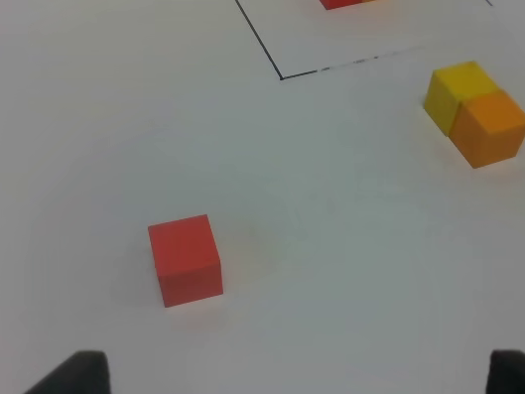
How much length does the red block seen at (184, 244) have?
1. 54 millimetres
2. 33 millimetres

1

Find the true width of the red block seen at (184, 244).
1. 107 millimetres
2. 39 millimetres
3. 178 millimetres
4. 64 millimetres

2

From where this photo was taken, how far away is the orange block seen at (490, 130)?
1. 454 millimetres
2. 299 millimetres

1

Along the viewing direction, how far away is the yellow block seen at (457, 83)?
1. 484 millimetres
2. 3207 millimetres
3. 909 millimetres
4. 1708 millimetres

1

How far is the red block seen at (184, 244) from me, looking through this camera?
1. 123 millimetres
2. 387 millimetres
3. 218 millimetres
4. 686 millimetres

2

